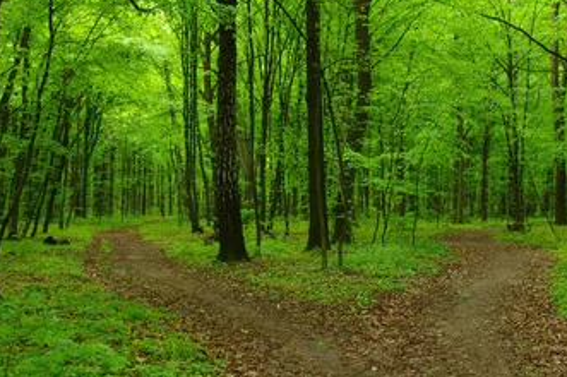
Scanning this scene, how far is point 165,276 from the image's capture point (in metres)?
16.3

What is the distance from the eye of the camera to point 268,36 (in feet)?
80.5

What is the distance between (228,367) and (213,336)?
63.8 inches

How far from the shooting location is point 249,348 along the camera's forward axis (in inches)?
377

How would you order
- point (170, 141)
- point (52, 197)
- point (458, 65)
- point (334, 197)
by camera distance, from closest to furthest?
point (334, 197) < point (458, 65) < point (52, 197) < point (170, 141)

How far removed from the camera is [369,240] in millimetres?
22692

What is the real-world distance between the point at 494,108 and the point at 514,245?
754 centimetres

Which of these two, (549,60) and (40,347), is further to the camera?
(549,60)

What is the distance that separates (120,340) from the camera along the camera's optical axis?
8694 millimetres

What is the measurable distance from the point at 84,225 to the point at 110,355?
38.3 meters

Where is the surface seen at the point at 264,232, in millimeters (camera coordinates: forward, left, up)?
(24749, 751, -1804)

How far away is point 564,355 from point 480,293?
529cm

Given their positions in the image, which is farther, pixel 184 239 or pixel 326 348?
pixel 184 239

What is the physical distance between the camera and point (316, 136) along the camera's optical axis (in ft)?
50.7

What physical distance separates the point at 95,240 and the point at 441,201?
26.5m

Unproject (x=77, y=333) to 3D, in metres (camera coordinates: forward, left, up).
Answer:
(8.63, 2.90, -2.06)

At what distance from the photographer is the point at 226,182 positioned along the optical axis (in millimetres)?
17161

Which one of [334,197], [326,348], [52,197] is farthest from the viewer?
[52,197]

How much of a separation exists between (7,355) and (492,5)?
2669 cm

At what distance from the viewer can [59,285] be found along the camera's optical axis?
42.9ft

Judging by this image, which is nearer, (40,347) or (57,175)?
(40,347)

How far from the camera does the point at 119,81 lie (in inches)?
967

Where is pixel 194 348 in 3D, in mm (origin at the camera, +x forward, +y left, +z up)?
(8742, 1288, -2328)
